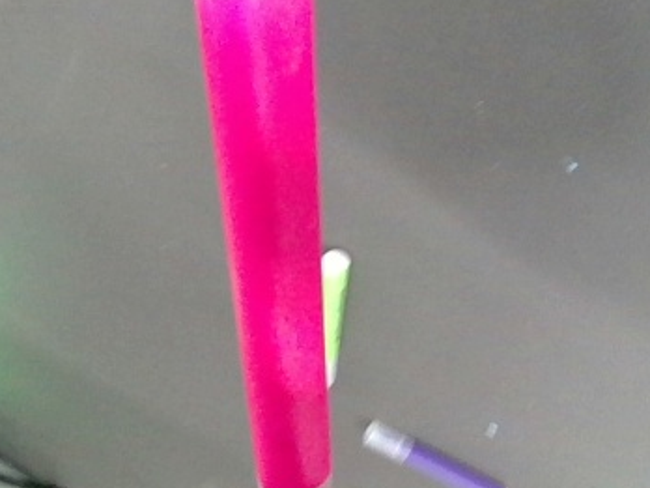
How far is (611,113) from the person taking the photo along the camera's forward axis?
1.005ft

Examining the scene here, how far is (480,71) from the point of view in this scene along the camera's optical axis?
0.31 meters

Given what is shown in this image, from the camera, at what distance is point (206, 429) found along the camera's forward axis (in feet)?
1.99

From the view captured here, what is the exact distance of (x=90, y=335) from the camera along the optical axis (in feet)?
1.78

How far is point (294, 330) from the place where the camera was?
10.9 cm

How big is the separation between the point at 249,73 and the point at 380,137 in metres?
0.27

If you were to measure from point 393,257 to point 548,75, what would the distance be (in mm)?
137

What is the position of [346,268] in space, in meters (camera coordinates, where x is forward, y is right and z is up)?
(0.411, 0.012, -0.014)

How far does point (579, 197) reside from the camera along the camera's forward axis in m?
0.34

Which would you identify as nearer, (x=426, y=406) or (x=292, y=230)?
(x=292, y=230)

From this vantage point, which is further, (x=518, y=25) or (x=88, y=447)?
(x=88, y=447)

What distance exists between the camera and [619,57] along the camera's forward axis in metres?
0.29

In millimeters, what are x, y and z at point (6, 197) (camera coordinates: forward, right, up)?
(450, -194, 28)

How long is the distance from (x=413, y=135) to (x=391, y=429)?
269mm

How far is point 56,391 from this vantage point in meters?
0.62

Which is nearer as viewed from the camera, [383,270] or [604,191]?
[604,191]

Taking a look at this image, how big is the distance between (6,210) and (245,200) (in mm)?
410
